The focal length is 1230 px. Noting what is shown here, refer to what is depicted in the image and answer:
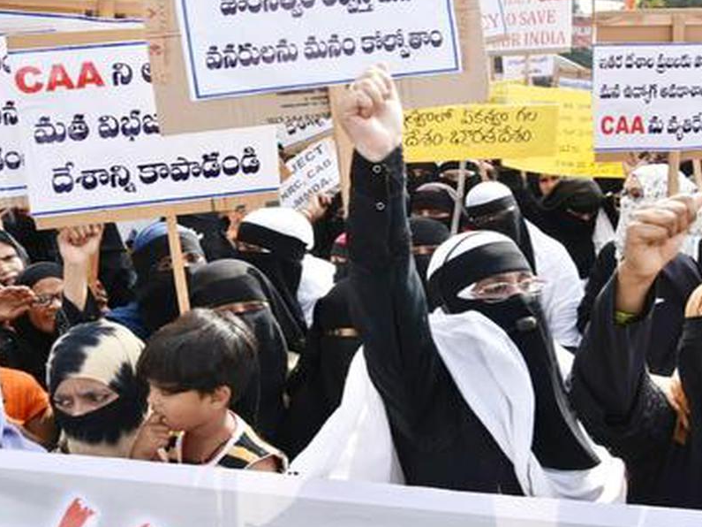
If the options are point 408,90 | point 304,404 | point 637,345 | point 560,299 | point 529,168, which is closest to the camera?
point 637,345

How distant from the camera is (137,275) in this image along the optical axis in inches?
191

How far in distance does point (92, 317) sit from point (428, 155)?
2000 mm

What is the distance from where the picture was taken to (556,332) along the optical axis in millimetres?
4638

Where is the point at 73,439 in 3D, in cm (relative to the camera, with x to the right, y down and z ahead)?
(-66, 42, 296)

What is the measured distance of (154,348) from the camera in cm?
282

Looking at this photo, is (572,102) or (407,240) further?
(572,102)

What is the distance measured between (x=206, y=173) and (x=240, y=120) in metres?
0.71

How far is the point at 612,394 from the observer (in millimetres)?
2340

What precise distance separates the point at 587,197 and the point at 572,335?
190 cm

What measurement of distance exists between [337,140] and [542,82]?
15.6 metres

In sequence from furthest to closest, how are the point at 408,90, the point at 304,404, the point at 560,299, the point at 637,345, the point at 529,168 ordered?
1. the point at 529,168
2. the point at 560,299
3. the point at 304,404
4. the point at 408,90
5. the point at 637,345

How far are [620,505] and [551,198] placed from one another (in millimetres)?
4486

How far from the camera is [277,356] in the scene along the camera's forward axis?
12.2ft

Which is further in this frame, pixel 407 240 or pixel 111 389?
pixel 111 389

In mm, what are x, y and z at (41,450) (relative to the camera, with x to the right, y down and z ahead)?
(-772, 467, 3094)

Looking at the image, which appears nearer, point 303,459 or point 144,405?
point 303,459

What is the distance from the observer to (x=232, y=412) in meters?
3.02

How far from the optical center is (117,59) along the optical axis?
11.4ft

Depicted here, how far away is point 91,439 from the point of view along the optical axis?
295cm

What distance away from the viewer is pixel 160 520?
2.55 meters

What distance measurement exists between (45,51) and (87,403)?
1040 millimetres

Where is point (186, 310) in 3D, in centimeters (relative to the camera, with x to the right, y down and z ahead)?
(-44, 13, 329)
